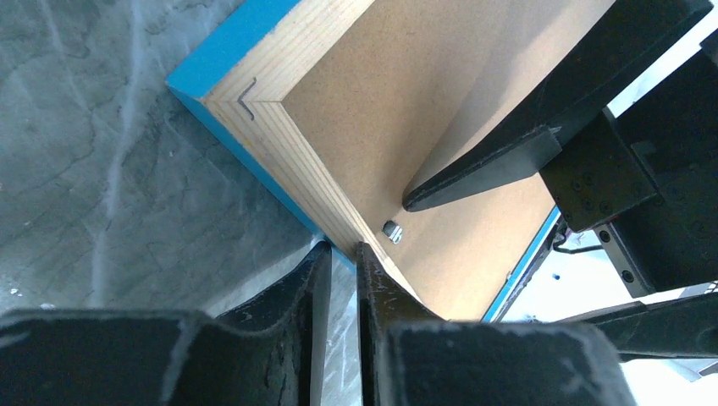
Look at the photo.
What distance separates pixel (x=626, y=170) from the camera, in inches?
6 in
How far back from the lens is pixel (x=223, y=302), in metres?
0.13 m
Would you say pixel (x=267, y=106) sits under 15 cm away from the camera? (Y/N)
Y
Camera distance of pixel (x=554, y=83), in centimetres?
14 cm
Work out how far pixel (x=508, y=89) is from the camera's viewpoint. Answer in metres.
0.21 m
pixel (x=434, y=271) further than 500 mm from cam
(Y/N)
N
